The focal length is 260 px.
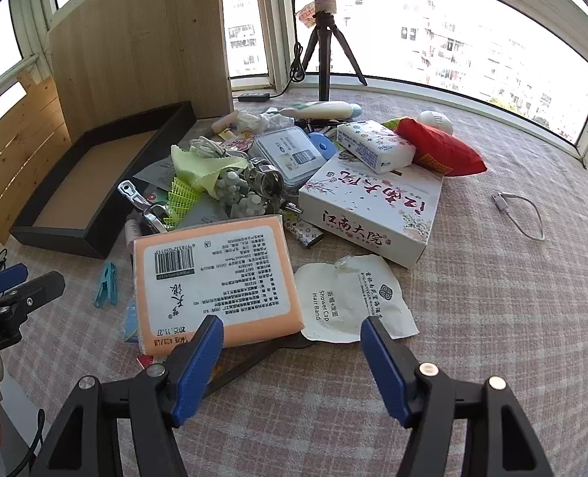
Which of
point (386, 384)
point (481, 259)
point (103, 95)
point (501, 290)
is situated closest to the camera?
point (386, 384)

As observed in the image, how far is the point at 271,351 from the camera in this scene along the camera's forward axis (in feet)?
0.606

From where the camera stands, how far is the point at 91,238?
0.233 meters

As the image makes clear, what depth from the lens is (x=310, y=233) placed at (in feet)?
0.797

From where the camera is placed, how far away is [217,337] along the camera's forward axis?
0.102 metres

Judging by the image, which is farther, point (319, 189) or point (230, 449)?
point (319, 189)

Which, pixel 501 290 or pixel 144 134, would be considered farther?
pixel 144 134

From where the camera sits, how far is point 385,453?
130mm

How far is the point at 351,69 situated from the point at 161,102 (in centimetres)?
41.1

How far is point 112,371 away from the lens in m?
0.176

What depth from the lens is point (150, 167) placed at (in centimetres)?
28.7

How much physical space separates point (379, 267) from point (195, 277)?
0.484ft

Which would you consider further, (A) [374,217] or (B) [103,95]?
(B) [103,95]

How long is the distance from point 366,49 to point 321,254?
1.592ft

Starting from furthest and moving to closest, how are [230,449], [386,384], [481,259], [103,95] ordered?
1. [103,95]
2. [481,259]
3. [230,449]
4. [386,384]

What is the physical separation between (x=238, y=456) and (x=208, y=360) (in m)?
0.125

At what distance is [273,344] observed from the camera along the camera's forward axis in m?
0.188

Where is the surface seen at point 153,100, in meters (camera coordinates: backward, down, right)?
(-0.423, -0.296, -0.293)

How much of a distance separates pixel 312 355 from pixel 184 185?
0.193 meters

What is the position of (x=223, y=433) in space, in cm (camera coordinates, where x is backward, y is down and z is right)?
(-14.9, 14.8, -5.4)

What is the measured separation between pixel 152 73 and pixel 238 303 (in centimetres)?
50.7

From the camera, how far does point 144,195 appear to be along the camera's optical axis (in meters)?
0.268

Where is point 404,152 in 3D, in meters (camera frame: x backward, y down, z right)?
(-0.233, -0.088, 0.111)
